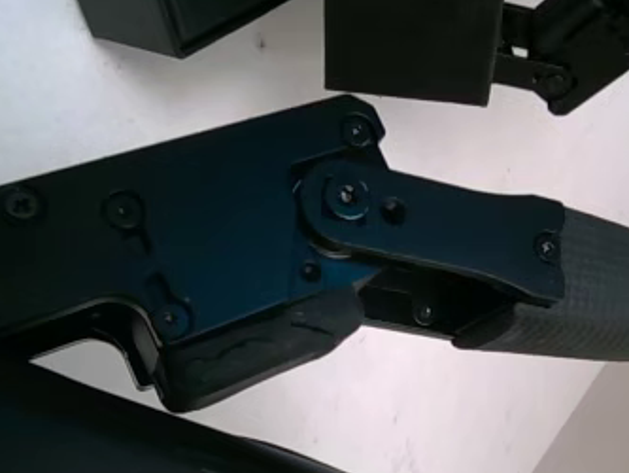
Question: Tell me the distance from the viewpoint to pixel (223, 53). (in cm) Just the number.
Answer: 25.5

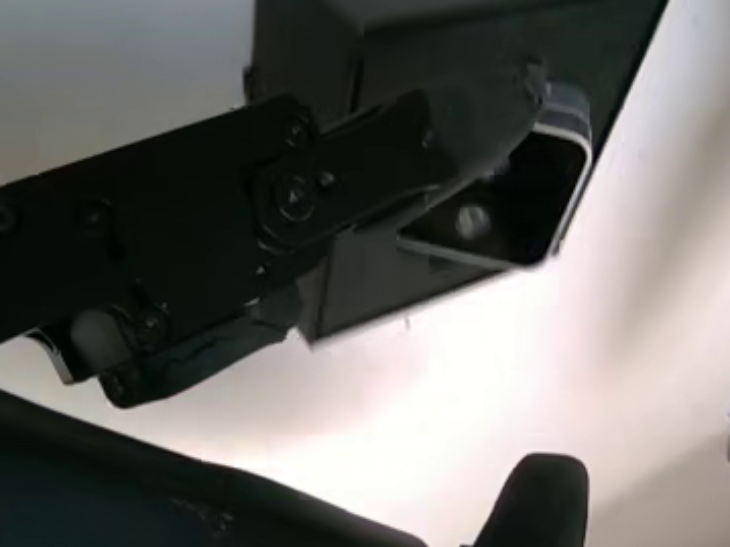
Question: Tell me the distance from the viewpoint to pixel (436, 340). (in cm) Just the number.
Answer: 31.9

